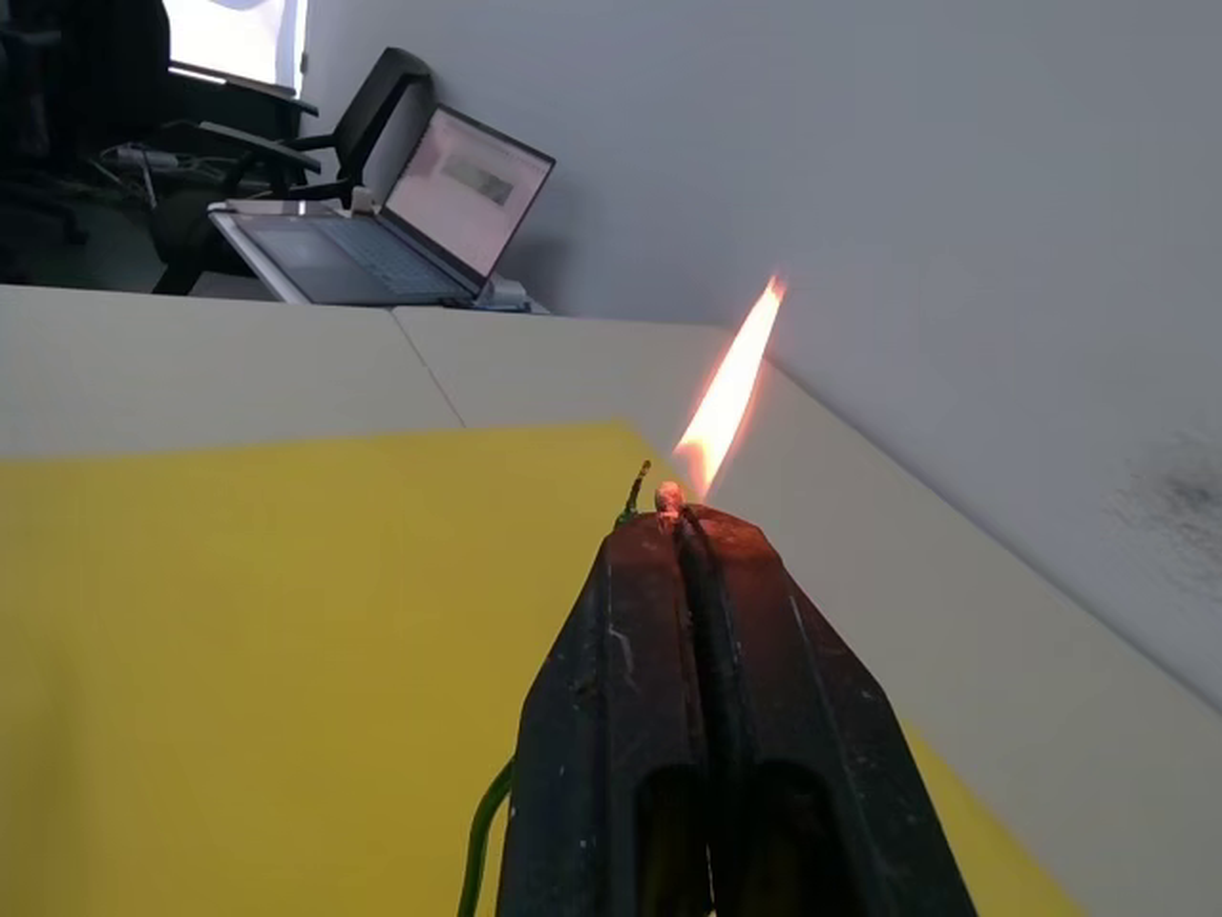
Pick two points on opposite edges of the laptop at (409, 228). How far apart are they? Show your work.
True span ≈ 37.9 cm
Edges: (300, 288), (545, 155)
Apparent span = √((545 - 300)² + (288 - 155)²) = 279 px
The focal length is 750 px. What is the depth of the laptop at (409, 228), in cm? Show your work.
Distance = focal length · true span / apparent span = 750 · 37.9 / 279 = 101.9 cm
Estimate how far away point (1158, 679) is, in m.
0.492
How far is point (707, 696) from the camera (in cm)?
6.8
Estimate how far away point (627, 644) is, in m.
0.068
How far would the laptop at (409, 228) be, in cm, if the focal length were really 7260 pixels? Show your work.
Distance = focal length · true span / apparent span = 7260 · 37.9 / 279 = 986.2 cm
